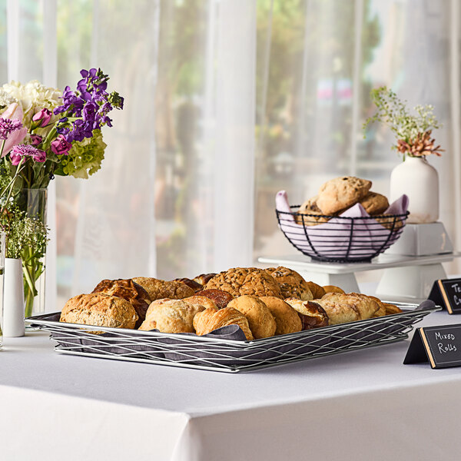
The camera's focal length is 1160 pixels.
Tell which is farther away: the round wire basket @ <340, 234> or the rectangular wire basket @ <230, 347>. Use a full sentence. Of the round wire basket @ <340, 234> and the rectangular wire basket @ <230, 347>, the camera is farther from the round wire basket.
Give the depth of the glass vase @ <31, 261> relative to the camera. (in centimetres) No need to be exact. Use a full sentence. From where the picture was taken, the glass vase @ <31, 261> is about 151 centimetres away.
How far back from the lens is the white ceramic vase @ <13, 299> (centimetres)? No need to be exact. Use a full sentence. The white ceramic vase @ <13, 299> has a depth from the camera of 147 centimetres.
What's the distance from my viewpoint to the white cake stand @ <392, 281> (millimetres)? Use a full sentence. The estimated depth of the white cake stand @ <392, 281> from the camera is 1985 millimetres.
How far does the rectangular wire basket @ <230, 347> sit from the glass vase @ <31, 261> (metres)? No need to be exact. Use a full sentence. The distance separating the glass vase @ <31, 261> and the rectangular wire basket @ <230, 347> is roughly 0.37 metres.
